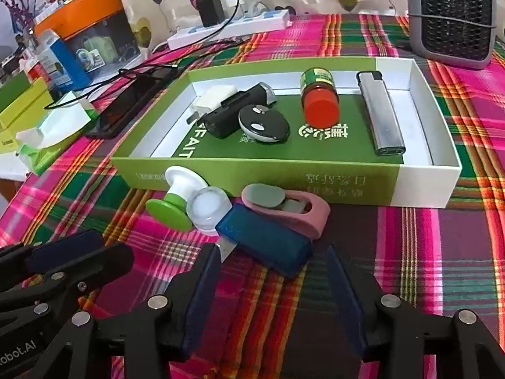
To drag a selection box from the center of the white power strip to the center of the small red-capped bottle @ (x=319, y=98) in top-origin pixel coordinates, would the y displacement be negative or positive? Positive
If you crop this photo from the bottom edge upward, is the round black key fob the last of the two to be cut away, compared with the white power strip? No
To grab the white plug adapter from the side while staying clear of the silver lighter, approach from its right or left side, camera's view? Left
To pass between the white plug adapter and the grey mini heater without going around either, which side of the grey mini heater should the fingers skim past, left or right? Left
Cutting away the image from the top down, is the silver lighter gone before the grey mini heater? No
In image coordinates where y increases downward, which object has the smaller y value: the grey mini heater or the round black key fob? The grey mini heater
